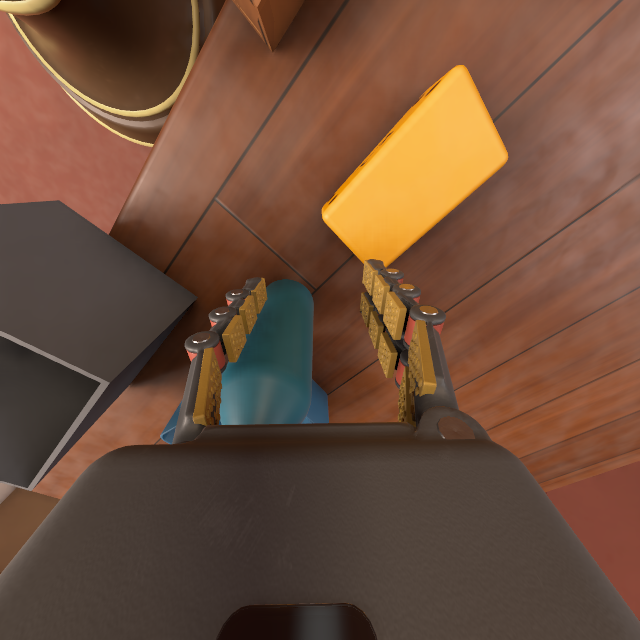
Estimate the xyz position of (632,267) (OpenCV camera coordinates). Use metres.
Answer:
(0.338, -0.057, 0.250)

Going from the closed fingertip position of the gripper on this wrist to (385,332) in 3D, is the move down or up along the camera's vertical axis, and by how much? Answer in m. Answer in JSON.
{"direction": "down", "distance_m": 0.024}

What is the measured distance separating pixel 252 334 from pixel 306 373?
47 millimetres

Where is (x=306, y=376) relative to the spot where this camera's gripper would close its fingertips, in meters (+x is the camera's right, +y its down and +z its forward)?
(-0.004, 0.052, -0.021)

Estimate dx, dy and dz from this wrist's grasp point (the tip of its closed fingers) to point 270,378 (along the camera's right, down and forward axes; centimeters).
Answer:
(-2.3, 4.9, -4.0)

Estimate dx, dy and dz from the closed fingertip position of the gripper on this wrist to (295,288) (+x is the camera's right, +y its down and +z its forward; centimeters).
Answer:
(-2.0, -1.5, 6.5)

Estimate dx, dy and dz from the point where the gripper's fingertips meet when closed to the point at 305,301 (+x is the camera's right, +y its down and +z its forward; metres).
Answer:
(-0.010, -0.002, 0.057)

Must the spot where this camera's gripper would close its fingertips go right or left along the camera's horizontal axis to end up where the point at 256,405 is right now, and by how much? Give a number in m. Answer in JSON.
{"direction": "left", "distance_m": 0.029}

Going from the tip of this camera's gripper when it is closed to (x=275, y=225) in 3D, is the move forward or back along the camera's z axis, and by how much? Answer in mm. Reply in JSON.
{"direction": "forward", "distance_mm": 56}

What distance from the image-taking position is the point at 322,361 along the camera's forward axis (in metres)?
0.313

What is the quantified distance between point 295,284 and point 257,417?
0.151 metres

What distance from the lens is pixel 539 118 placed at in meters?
0.186

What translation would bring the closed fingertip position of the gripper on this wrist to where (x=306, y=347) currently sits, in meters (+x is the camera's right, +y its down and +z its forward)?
(-0.005, 0.037, 0.002)

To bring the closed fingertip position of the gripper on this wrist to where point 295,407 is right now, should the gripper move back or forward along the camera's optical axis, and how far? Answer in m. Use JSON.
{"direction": "back", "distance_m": 0.037}

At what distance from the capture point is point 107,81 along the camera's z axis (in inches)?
21.48

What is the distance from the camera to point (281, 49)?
16.4 centimetres

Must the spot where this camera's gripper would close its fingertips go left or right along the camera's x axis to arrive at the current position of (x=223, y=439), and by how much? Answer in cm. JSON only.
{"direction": "left", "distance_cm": 1.8}

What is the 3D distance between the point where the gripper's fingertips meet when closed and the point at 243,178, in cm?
13.1

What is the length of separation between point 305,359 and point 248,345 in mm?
39

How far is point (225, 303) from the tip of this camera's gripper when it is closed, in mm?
144
